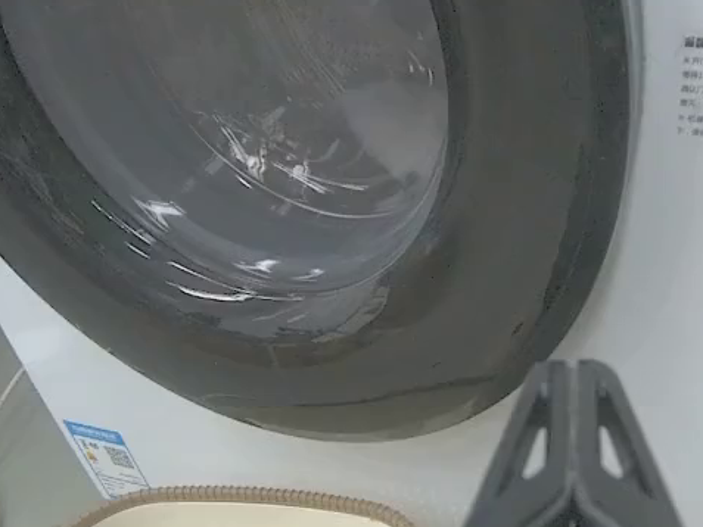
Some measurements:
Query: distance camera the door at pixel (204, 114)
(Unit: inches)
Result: Looks like 21.0 inches.
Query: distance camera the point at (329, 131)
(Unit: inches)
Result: Looks like 19.1 inches.
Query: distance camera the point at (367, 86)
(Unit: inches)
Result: Looks like 17.8 inches.
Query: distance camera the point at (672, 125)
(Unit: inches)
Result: Looks like 12.9 inches.
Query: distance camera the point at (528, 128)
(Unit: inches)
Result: Looks like 12.6 inches.
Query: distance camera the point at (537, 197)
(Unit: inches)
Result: Looks like 13.1 inches.
